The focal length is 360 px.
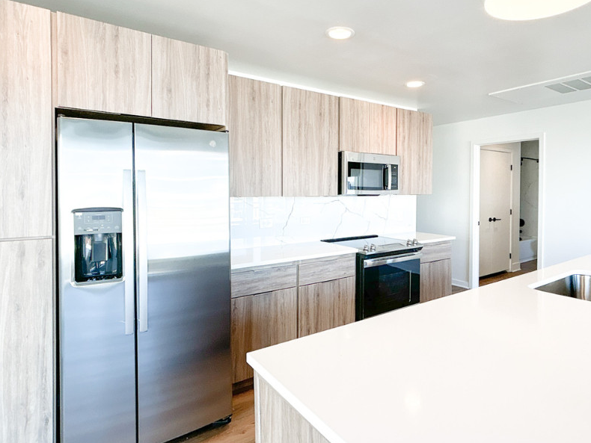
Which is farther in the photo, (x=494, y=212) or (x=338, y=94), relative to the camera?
(x=494, y=212)

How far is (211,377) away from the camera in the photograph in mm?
2192

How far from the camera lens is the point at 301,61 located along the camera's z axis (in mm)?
2723

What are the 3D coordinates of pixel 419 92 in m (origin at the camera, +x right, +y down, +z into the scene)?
(1.27, -1.31, 3.50)

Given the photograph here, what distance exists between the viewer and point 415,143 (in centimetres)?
383

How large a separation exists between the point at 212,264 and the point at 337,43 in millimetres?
1636

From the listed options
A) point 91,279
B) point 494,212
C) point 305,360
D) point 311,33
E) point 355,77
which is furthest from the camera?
point 494,212

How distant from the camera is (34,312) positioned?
179 centimetres

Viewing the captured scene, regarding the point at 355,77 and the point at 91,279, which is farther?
the point at 355,77

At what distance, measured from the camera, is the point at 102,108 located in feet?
6.11

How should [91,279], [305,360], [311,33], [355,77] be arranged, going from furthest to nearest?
[355,77]
[311,33]
[91,279]
[305,360]

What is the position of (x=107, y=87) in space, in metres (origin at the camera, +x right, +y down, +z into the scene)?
(-0.93, -0.68, 1.87)

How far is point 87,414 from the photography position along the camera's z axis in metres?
1.89

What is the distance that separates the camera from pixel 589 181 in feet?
12.0

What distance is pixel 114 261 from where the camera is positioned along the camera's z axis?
1895 mm

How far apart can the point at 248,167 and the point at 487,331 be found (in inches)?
80.8

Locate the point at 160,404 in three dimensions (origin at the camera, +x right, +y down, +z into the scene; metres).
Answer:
(-0.70, 0.97, 2.05)

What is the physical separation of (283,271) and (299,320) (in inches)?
16.3

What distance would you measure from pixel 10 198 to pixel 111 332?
761mm

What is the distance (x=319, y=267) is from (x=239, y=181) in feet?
3.02

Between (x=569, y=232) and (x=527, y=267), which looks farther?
(x=527, y=267)

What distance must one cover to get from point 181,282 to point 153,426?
0.76 m

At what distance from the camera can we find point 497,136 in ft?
14.7
